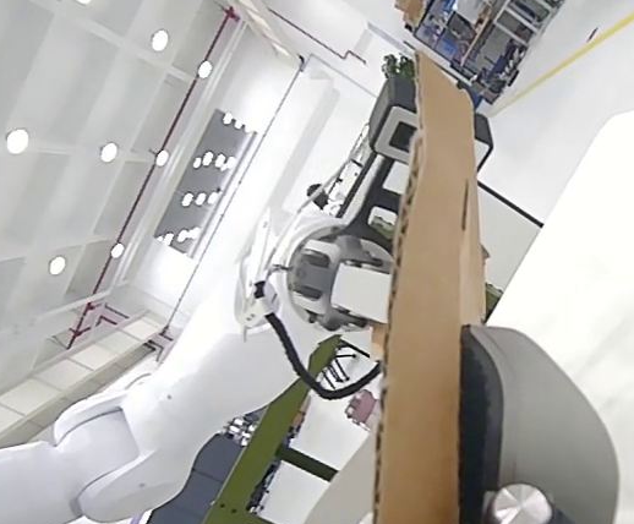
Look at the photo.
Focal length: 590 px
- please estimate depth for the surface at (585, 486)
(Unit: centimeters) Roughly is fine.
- 8cm
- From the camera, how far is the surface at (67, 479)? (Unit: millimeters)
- 574mm
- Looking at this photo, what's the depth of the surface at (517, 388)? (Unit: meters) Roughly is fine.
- 0.09m
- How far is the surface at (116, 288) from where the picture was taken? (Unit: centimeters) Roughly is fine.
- 640cm
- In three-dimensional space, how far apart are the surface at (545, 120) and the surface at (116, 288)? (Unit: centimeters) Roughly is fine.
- 482cm
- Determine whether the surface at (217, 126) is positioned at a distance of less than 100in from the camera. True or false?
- false
